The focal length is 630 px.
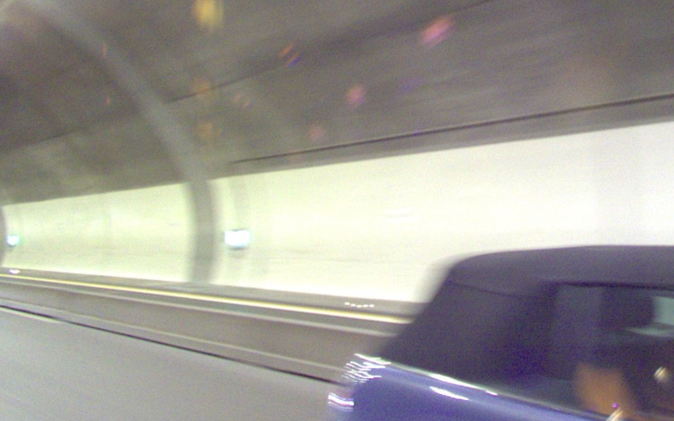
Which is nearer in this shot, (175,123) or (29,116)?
(175,123)

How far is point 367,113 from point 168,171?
30.0 ft

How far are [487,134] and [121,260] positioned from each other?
53.9 ft

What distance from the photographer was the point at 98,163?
76.6 ft

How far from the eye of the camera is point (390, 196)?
1330 cm

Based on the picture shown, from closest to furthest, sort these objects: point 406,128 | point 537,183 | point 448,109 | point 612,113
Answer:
point 612,113 → point 537,183 → point 448,109 → point 406,128

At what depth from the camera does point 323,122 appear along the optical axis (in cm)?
1405

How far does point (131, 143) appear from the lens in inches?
813

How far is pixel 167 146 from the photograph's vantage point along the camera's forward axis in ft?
63.7

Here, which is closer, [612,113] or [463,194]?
[612,113]

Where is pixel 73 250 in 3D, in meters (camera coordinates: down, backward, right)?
(1.58, -27.14, -10.45)

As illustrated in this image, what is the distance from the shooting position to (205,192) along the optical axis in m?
19.0

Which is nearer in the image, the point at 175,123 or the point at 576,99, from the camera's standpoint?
the point at 576,99

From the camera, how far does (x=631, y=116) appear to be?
8980 mm

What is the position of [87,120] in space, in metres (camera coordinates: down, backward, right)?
(-2.79, -21.64, -7.86)

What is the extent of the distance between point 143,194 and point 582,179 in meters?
15.9

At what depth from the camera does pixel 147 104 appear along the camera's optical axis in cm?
1847

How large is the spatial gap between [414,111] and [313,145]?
132 inches

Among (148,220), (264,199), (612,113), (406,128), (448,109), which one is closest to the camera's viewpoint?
(612,113)

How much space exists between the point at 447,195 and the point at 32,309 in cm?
833

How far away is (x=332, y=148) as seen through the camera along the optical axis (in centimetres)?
1433

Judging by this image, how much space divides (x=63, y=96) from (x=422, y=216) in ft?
45.2

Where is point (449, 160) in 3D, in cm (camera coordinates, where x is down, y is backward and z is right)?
(-94, -1190, 219)
